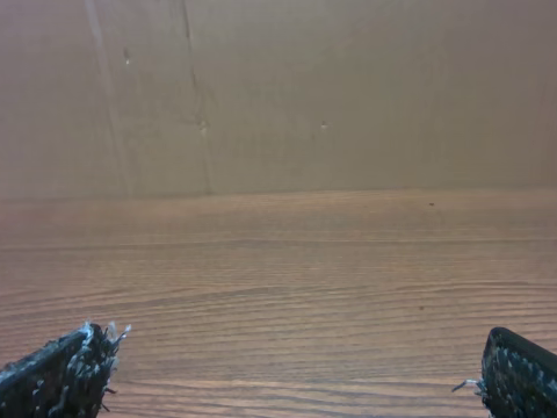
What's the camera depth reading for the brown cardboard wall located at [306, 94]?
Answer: 0.570 metres
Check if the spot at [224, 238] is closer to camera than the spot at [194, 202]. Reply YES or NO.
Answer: YES
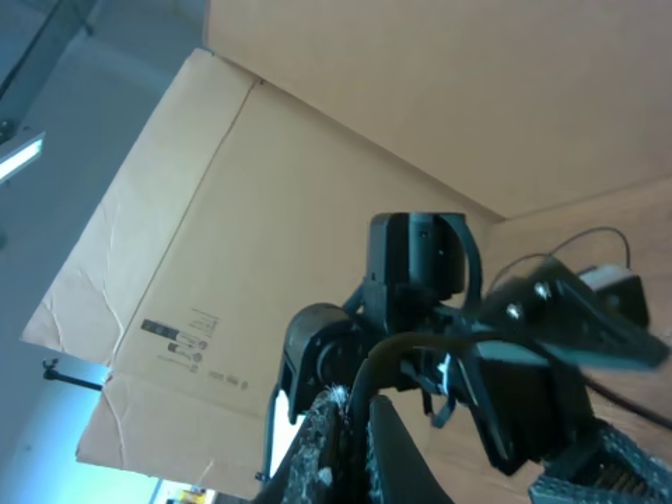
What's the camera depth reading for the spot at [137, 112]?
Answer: 3.404 metres
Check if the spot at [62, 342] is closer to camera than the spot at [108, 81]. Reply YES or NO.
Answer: YES
